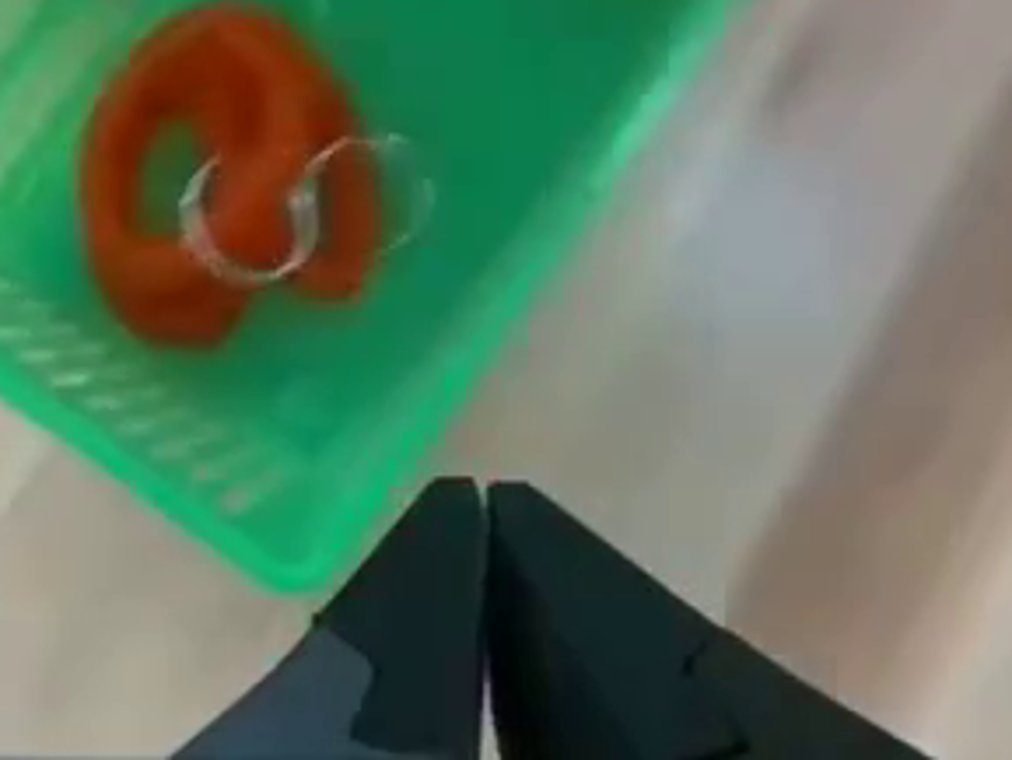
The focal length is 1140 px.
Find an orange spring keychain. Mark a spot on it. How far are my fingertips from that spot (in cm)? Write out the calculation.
Where the fingertips would meet: pixel (503, 543), depth ≈ 11.0 cm
Orange spring keychain: pixel (229, 75), depth ≈ 21.8 cm
Forward = object depth − fingertip depth = 21.8 − 11.0 = 10.8 cm
Right of the fingertips ≈ -4.3 cm
Down from the fingertips ≈ -7.1 cm
Distance = √(forward² + right² + down²) = √(10.8² + (-4.3)² + (-7.1)²) = 13.6 cm
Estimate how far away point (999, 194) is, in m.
0.24
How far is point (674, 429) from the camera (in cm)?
23.4
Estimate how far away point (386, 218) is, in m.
0.23
